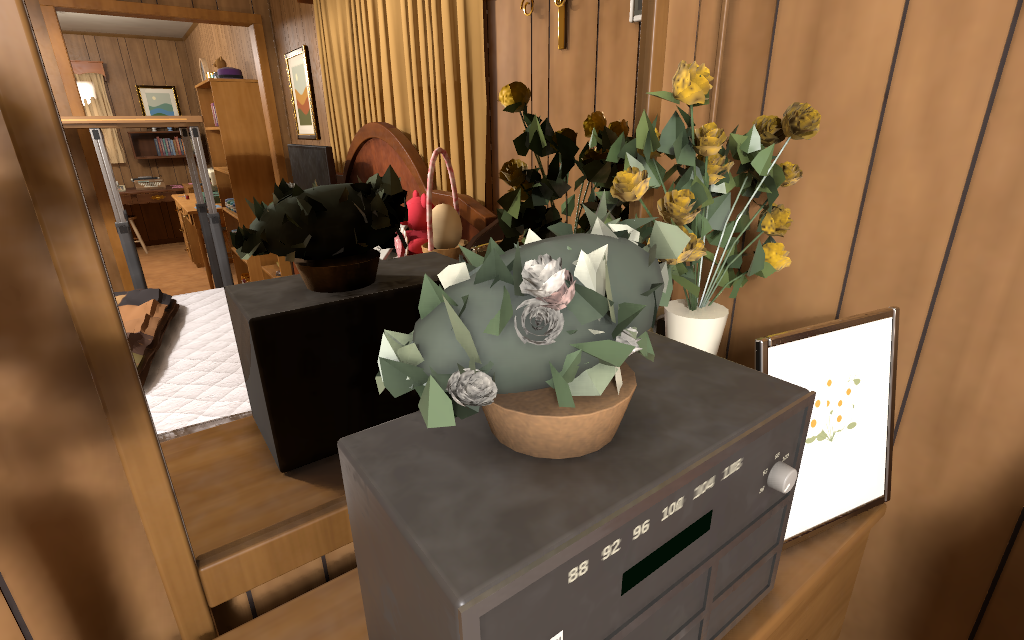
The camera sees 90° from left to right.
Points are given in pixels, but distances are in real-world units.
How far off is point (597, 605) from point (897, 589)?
90.6 centimetres

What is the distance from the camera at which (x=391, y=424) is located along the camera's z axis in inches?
19.13

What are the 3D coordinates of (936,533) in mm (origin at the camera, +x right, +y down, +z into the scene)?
(731, 368, 883)

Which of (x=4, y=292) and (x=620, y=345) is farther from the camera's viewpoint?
(x=4, y=292)

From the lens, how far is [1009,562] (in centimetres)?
81.0

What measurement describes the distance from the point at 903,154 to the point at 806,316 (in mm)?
312

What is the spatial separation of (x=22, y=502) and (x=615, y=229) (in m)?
0.679

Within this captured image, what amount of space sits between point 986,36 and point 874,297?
0.393 meters

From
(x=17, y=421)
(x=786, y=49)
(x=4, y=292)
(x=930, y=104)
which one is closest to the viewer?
(x=4, y=292)

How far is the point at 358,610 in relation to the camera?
2.026 feet

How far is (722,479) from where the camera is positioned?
465 mm

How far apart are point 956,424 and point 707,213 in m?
0.525

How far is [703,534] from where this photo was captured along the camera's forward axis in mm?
474

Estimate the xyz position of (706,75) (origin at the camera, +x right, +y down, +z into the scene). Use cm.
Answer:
(23.4, -29.5, 61.8)

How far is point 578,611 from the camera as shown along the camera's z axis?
1.250ft

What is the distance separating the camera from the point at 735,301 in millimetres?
1096

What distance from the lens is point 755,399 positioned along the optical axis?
518 mm

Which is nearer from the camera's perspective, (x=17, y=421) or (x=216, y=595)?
(x=17, y=421)

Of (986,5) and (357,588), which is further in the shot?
(986,5)

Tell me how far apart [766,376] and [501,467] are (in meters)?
0.327

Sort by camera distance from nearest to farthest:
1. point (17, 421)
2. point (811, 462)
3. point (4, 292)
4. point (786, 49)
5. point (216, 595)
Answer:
point (4, 292)
point (17, 421)
point (216, 595)
point (811, 462)
point (786, 49)

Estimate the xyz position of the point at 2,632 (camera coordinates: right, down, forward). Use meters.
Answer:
(-0.561, 0.344, 0.565)

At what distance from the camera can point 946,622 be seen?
2.958 feet
